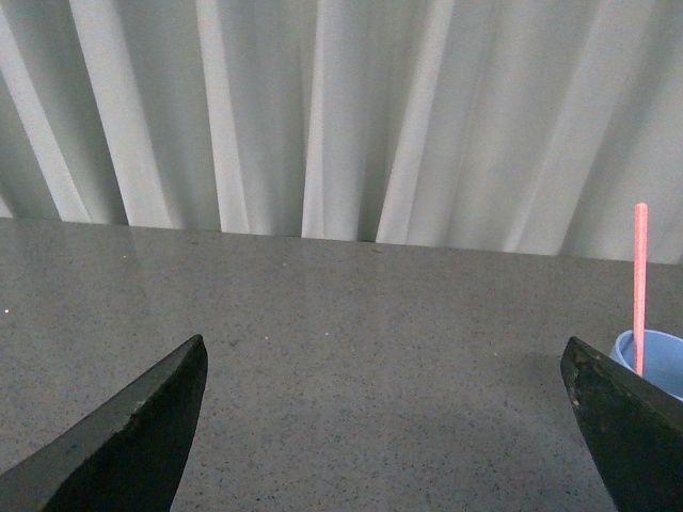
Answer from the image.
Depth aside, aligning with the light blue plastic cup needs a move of 10.7 inches right and 7.5 inches down.
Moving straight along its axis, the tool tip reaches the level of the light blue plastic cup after 7.8 inches.
